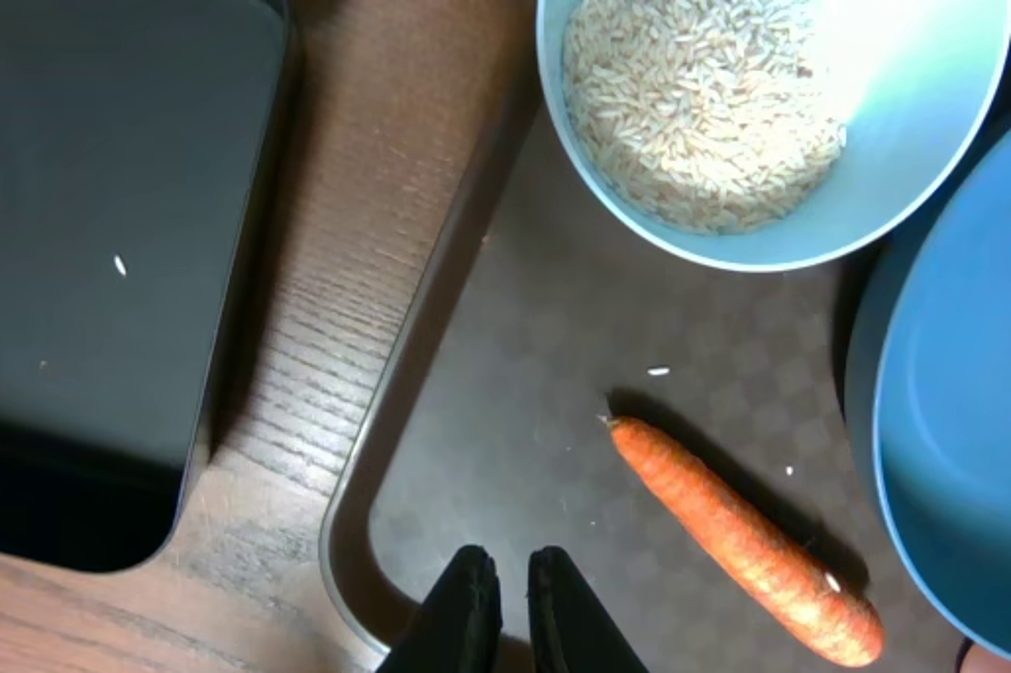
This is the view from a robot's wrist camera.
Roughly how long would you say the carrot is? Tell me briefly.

12.4 centimetres, roughly.

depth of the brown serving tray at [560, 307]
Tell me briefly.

About 21.6 centimetres from the camera.

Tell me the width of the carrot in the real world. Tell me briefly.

About 2.2 centimetres across.

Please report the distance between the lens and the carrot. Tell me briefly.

Looks like 21.8 centimetres.

